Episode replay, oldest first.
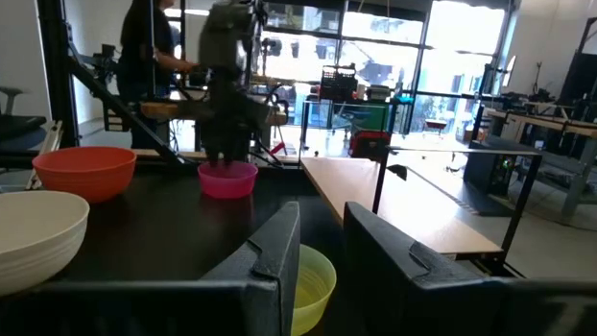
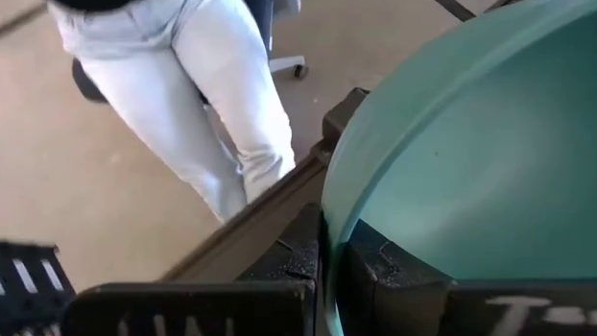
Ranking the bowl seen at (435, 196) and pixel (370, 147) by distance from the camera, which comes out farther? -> bowl seen at (435, 196)
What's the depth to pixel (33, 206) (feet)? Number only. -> 3.4
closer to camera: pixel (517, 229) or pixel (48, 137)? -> pixel (517, 229)
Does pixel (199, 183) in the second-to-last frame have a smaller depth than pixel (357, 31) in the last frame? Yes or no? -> yes
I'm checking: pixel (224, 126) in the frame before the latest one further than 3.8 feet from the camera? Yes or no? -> no
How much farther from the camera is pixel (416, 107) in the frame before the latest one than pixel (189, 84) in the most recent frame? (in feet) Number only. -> 11.2
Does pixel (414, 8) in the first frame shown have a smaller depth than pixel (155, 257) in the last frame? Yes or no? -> no
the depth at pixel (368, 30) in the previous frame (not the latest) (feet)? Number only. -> 12.9
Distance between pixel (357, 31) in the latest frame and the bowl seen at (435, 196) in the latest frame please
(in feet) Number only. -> 4.3
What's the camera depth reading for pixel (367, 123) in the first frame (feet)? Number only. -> 9.9
